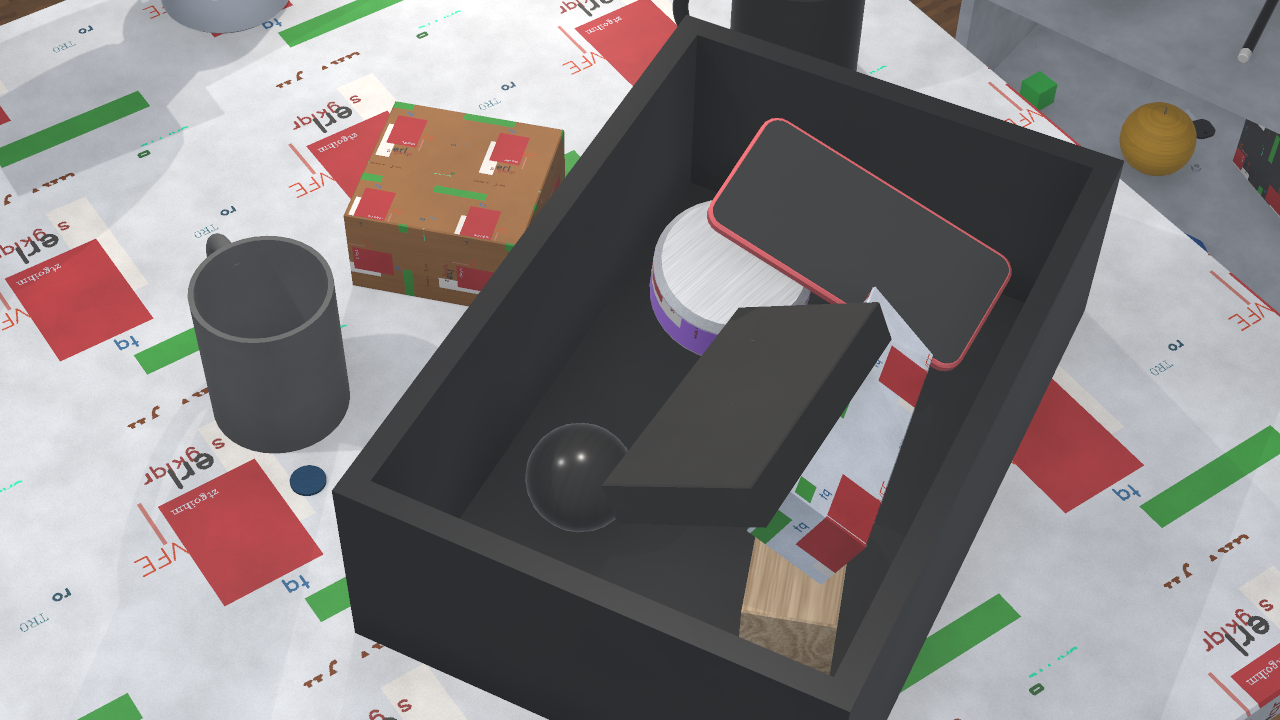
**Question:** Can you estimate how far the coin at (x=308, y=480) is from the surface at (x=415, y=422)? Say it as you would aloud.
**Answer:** six inches

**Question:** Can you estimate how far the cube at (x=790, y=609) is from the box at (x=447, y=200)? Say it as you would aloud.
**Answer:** thirteen inches

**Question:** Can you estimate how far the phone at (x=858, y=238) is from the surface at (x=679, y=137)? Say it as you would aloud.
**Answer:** seven inches

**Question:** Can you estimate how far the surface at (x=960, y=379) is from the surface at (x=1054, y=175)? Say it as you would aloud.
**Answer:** five inches

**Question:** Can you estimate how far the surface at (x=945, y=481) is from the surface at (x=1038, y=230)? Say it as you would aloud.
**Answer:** nine inches

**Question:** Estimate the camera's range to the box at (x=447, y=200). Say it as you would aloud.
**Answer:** forty-six inches

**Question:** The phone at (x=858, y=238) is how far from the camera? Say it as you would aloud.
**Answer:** forty-three inches

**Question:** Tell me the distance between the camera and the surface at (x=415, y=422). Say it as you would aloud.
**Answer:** thirty-nine inches

